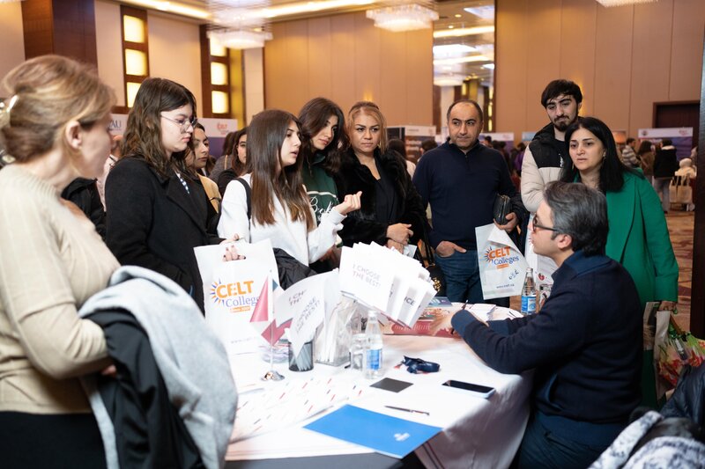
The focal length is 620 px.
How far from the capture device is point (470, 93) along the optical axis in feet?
57.5

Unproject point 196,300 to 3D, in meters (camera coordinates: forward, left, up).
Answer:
(2.38, 0.60, -0.26)

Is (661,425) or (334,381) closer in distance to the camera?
(661,425)

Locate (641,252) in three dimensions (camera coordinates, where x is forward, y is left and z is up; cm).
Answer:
(294, -138, -9)

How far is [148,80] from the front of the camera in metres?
2.41

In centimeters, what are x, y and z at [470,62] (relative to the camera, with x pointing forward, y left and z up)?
(1570, -300, 438)

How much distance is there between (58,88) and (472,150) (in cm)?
300

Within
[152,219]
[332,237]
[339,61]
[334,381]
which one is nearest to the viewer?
[334,381]

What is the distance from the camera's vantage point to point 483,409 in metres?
1.76

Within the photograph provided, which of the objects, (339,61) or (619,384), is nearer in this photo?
(619,384)

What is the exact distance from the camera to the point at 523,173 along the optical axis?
138 inches

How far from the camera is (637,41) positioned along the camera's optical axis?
1283cm

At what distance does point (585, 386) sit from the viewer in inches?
76.8

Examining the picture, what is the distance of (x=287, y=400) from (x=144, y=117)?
4.09ft

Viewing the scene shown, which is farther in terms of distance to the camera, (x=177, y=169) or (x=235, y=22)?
(x=235, y=22)

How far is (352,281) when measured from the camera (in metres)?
2.00

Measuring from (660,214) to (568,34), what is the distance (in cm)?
1160

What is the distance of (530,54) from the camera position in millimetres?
13617

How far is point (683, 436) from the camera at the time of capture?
1.34 m

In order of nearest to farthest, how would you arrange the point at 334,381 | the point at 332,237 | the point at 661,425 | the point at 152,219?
the point at 661,425 < the point at 334,381 < the point at 152,219 < the point at 332,237

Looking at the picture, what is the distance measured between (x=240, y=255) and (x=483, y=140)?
11.2 meters

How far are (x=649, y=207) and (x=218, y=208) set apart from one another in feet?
7.99

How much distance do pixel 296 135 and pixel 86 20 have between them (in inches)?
439
